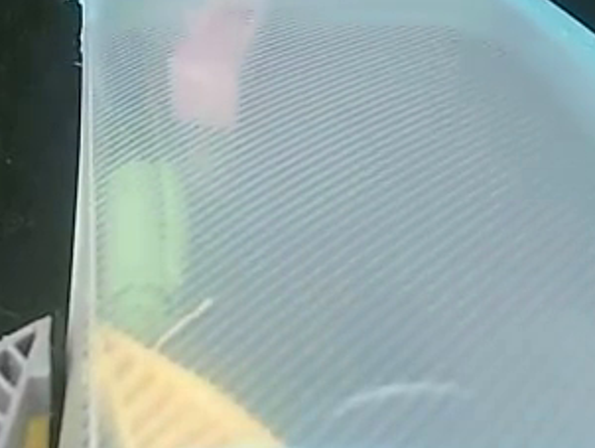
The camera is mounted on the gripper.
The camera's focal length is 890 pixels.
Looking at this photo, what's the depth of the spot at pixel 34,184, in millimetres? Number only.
249
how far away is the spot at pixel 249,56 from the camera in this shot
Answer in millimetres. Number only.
253
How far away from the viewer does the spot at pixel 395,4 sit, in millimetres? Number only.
266
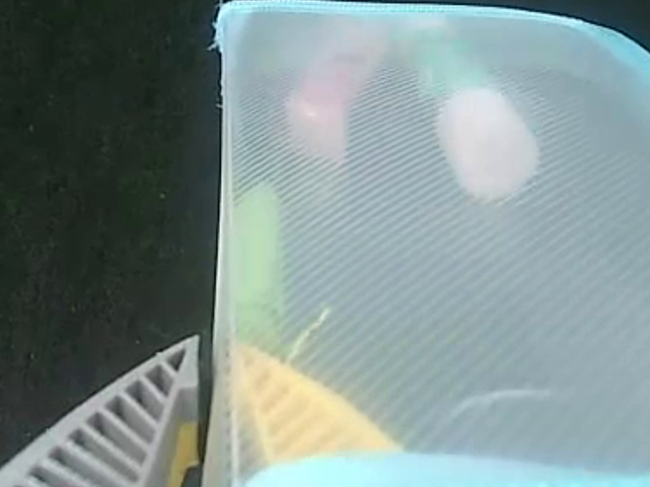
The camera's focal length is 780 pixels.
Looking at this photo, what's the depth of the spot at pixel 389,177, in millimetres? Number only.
232
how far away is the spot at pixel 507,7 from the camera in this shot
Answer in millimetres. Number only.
271
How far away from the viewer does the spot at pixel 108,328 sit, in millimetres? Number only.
249
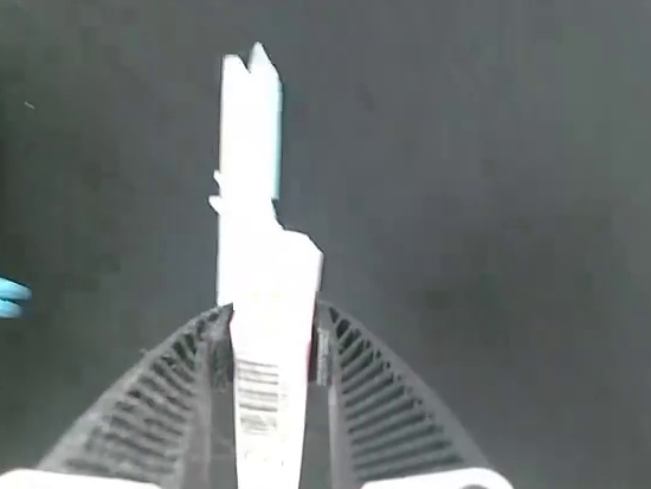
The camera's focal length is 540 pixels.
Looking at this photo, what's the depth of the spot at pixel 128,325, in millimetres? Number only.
268
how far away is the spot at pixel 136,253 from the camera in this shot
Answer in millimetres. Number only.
274
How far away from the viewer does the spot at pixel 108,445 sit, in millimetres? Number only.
84
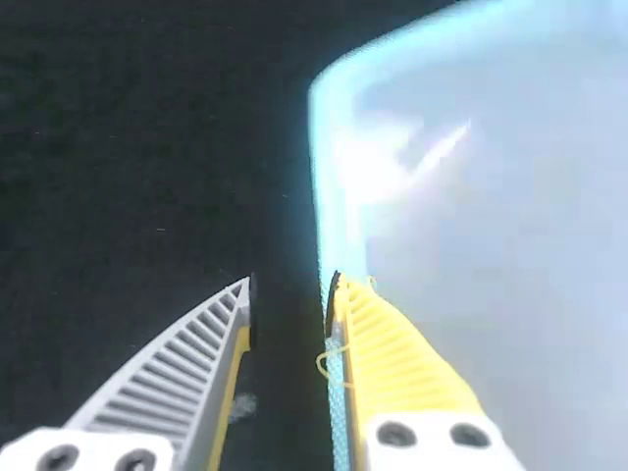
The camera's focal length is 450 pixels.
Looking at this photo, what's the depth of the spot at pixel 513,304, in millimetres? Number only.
159
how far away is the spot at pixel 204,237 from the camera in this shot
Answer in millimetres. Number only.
183
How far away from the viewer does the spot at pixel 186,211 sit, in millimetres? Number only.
184
